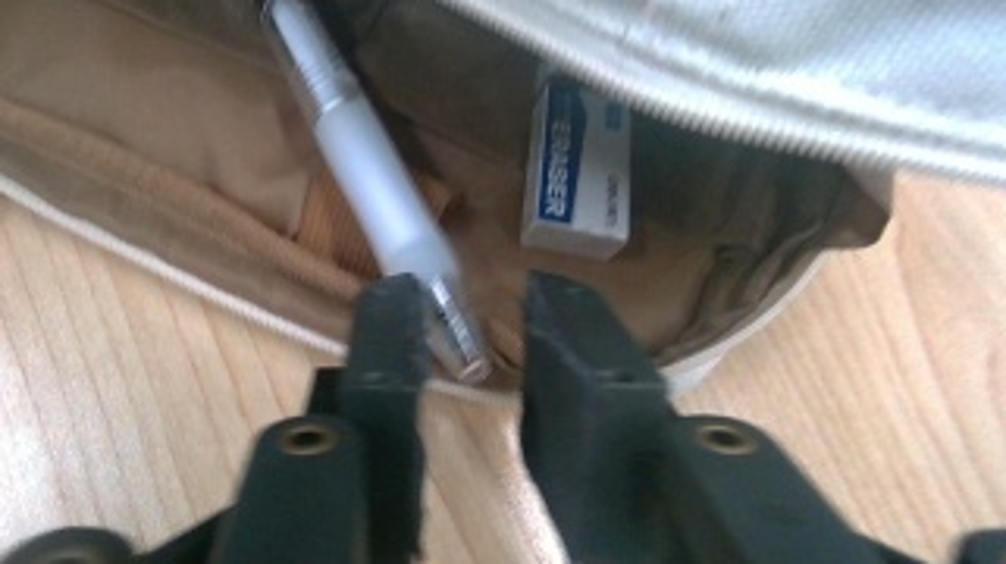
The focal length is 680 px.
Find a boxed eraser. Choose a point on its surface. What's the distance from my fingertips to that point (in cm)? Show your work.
Where the fingertips would meet: pixel (466, 330), depth ~ 11.2 cm
Boxed eraser: pixel (578, 183), depth ~ 12.3 cm
Forward = object depth - fingertip depth = 12.3 - 11.2 = 1.1 cm
Right of the fingertips ~ 2.1 cm
Down from the fingertips ~ -2.6 cm
Straight-line distance = sqrt(forward**2 + right**2 + down**2) = sqrt(1.1**2 + 2.1**2 + (-2.6)**2) = 3.5 cm
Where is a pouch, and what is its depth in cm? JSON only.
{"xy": [42, 32], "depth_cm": 15.0}
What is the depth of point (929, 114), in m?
0.070
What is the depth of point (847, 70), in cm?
7.0
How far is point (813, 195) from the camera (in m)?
0.122
